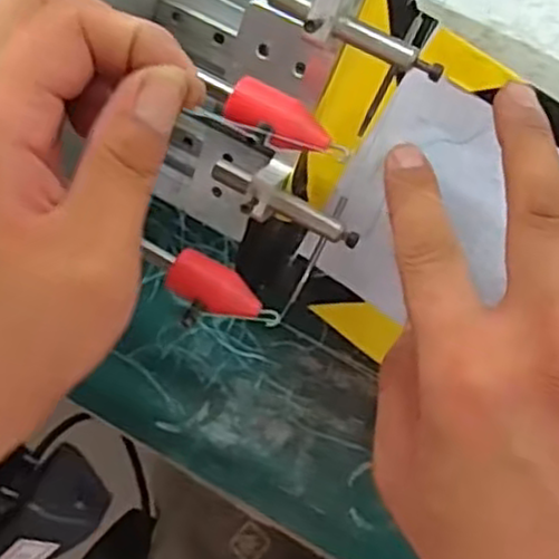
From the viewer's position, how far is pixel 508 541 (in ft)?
0.865

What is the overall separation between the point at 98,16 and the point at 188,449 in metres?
0.261

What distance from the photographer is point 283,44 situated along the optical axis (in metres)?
0.358

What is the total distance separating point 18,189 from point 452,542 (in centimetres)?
18.0

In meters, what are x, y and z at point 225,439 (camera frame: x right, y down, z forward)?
(-0.027, 0.084, 0.443)

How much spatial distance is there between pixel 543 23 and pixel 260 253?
0.173 meters

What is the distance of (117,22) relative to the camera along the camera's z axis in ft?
0.831

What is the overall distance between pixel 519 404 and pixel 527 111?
0.337 feet

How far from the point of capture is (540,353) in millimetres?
251

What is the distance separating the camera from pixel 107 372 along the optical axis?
444 millimetres

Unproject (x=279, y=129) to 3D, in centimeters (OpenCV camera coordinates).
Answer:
(0.0, -5.6, 28.9)

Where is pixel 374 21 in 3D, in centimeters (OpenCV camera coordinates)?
(3.9, -10.7, 31.5)

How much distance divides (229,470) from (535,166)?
25.3 centimetres

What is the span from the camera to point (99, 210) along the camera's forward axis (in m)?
0.250

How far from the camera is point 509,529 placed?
0.262 m

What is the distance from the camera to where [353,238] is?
32.5 centimetres

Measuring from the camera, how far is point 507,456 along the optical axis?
254 mm
